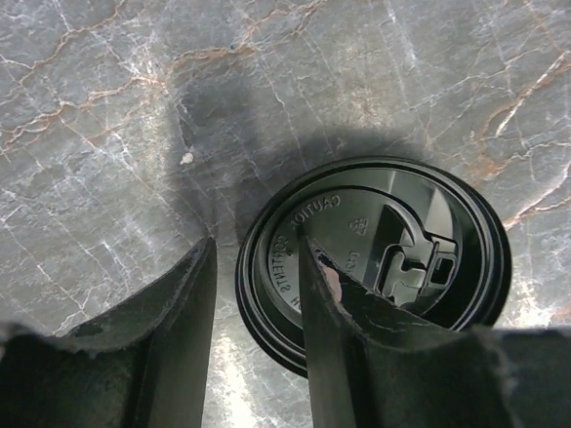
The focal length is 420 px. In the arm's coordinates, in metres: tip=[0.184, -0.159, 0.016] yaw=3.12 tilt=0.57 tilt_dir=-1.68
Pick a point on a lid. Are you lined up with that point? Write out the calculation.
Lid: pixel (387, 222)
Where the gripper would land: (255, 243)
Offset right in the image ≈ 0.048 m
Offset up in the image ≈ 0.008 m
Image right, in the arm's axes = (cos(yaw), sin(yaw)) = (cos(3.12), sin(3.12)) = (-1.000, 0.022)
Image up, in the arm's axes = (-sin(yaw), cos(yaw)) = (-0.022, -1.000)
Move = offset right × image right + offset up × image up = 0.048 × (-1.000, 0.022) + 0.008 × (-0.022, -1.000) = (-0.048, -0.007) m
Target = tip + move = (0.184, -0.159) + (-0.048, -0.007) = (0.136, -0.166) m
Length of the move = √((-0.048)² + (-0.007)²) = 0.049 m
Lined up (within 0.02 m)? 0.049 ≥ 0.02, so no
